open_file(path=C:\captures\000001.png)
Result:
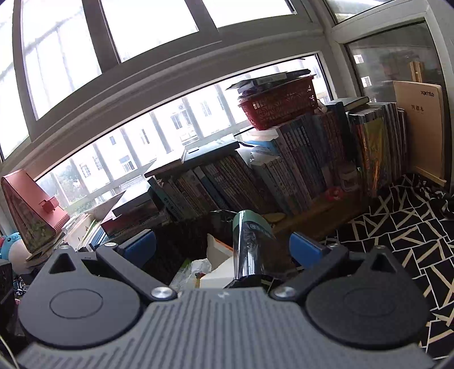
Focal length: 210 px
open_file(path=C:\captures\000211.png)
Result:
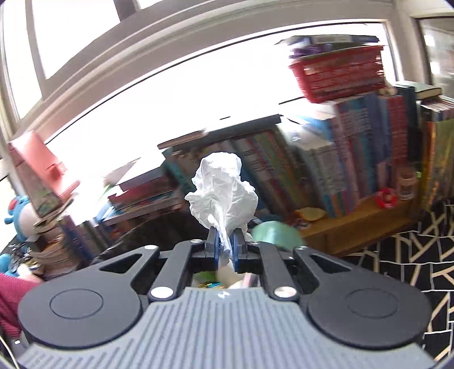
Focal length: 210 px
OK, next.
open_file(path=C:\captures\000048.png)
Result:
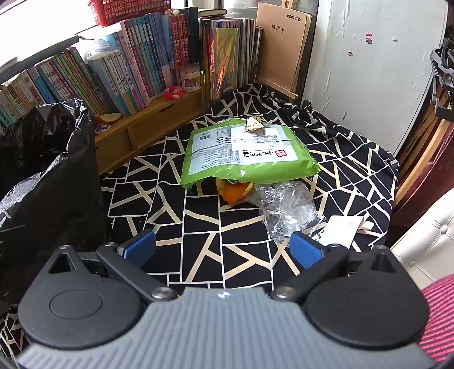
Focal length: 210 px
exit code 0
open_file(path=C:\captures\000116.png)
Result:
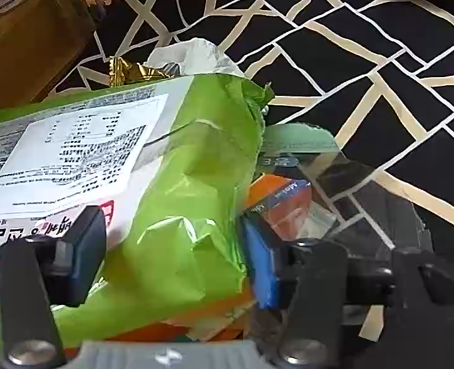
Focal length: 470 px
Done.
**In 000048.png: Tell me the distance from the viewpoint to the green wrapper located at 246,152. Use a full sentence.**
The camera is separated from the green wrapper located at 246,152 by 36.5 cm.

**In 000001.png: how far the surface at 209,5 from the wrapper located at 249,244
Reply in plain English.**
Straight-line distance, the surface at 209,5 to the wrapper located at 249,244: 68.7 cm.

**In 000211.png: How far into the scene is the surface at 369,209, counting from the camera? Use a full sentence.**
The camera is separated from the surface at 369,209 by 36.3 cm.

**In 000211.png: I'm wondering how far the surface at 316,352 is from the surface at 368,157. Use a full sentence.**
The estimated distance from the surface at 316,352 to the surface at 368,157 is 42.4 cm.

